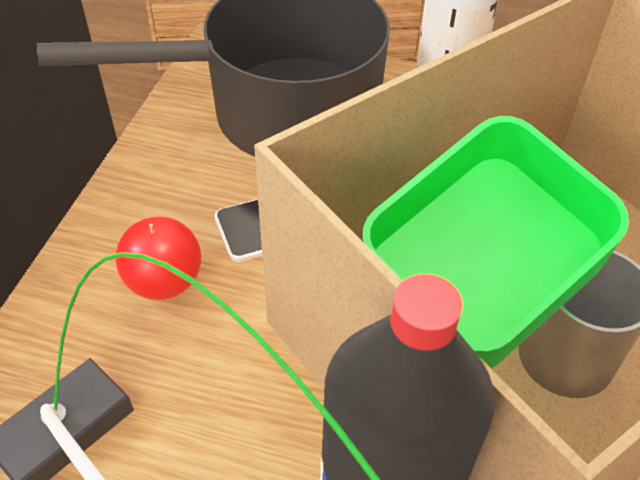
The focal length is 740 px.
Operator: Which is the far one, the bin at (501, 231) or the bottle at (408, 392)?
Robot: the bin
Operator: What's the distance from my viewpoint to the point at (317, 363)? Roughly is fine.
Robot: 62 cm
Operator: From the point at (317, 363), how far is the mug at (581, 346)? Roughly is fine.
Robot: 21 cm
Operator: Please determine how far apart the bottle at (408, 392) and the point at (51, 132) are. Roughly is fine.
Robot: 85 cm
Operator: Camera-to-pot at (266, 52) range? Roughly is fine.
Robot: 93 cm
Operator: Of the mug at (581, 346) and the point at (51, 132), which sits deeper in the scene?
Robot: the point at (51, 132)
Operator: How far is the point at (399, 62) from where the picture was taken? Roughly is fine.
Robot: 95 cm
